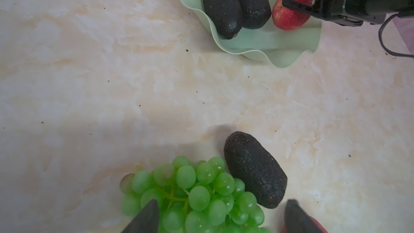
Identify whether the red fruit near (290, 15) is left or right of the gripper in the image.
A) right B) left
A

Please tell me the depth of the red fruit near (290, 15) as seen from the camera.
A) 6.2 inches B) 19.1 inches C) 10.8 inches
C

For alignment with the red fruit near (290, 15), how much vertical motion in the tool frame does the gripper need?
A) down by 3.2 inches B) up by 3.2 inches
B

